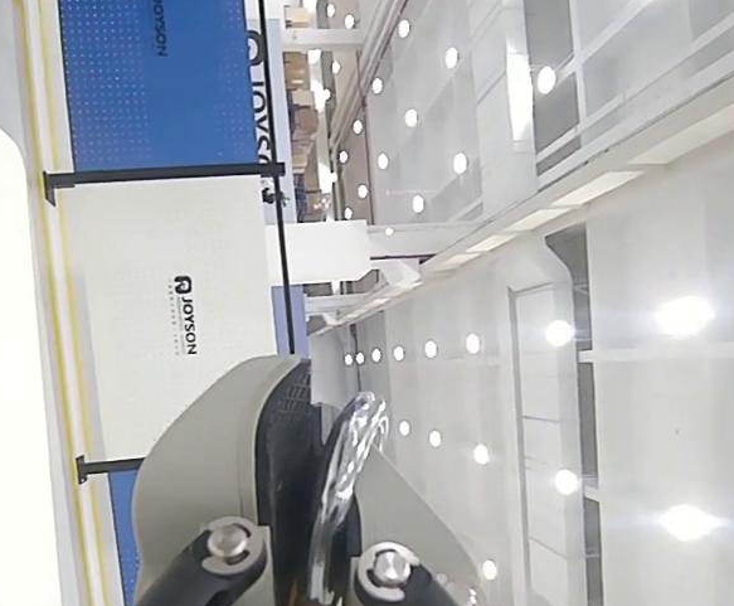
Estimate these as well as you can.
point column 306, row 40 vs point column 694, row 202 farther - Point column 306, row 40
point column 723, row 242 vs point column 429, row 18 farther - Point column 429, row 18
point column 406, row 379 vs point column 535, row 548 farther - Point column 406, row 379
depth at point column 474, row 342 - 29 ft
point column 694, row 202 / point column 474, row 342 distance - 12 ft
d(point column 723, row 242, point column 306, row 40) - 21 ft
